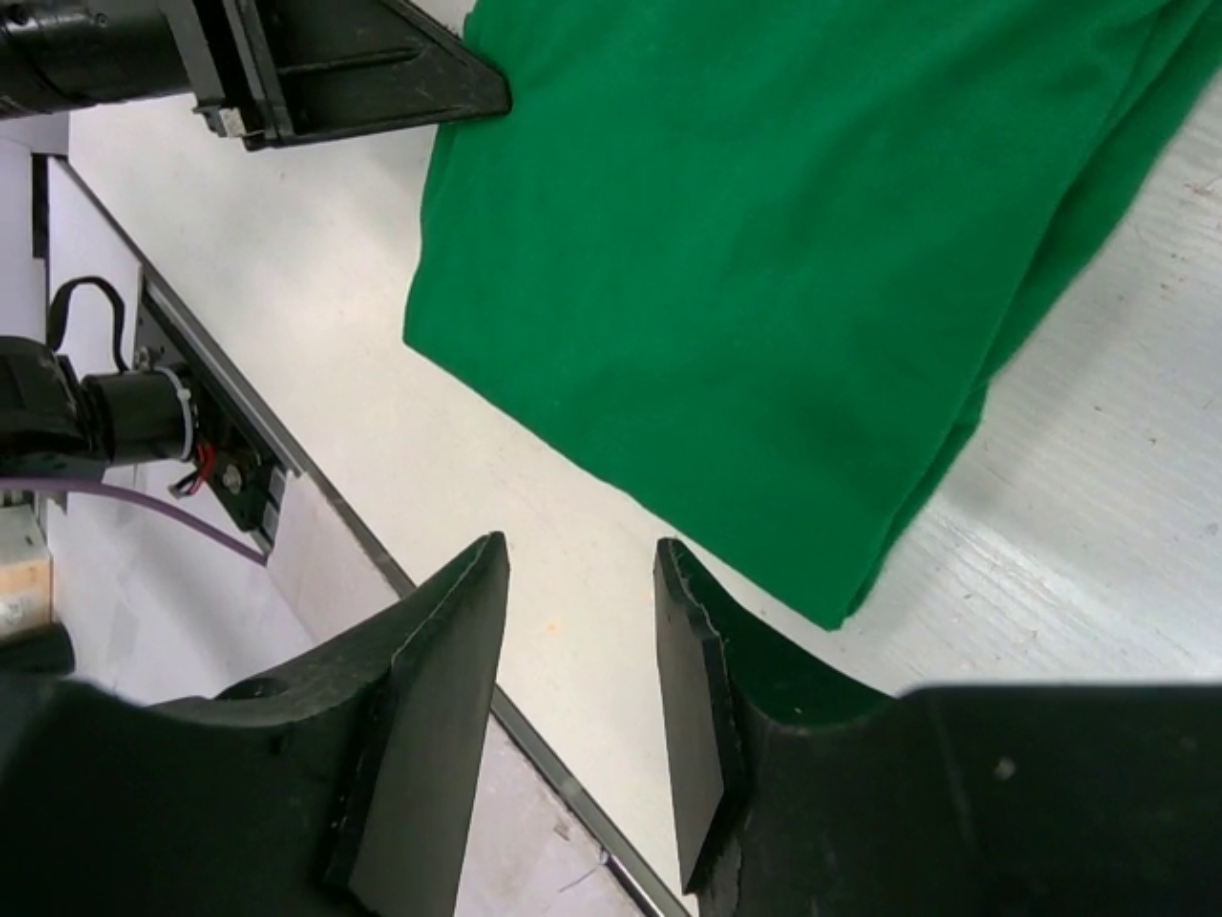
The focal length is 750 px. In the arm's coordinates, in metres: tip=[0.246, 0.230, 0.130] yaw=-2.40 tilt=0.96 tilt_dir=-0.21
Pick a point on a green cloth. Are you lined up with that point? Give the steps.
Green cloth: pixel (753, 243)
Going straight down, the gripper lands at: (801, 486)
Offset right in the image ≈ -0.018 m
Offset up in the image ≈ 0.072 m
Image right, in the arm's axes = (cos(yaw), sin(yaw)) = (cos(-2.40), sin(-2.40)) = (-0.737, -0.675)
Image up, in the arm's axes = (-sin(yaw), cos(yaw)) = (0.675, -0.737)
Move = offset right · image right + offset up · image up = -0.018 · (-0.737, -0.675) + 0.072 · (0.675, -0.737) = (0.062, -0.041) m
Goal = tip + move = (0.246, 0.230) + (0.062, -0.041) = (0.308, 0.189) m
Length of the move = √(0.062² + (-0.041)²) = 0.074 m
Lined up (within 0.02 m)? 0.074 ≥ 0.02, so no
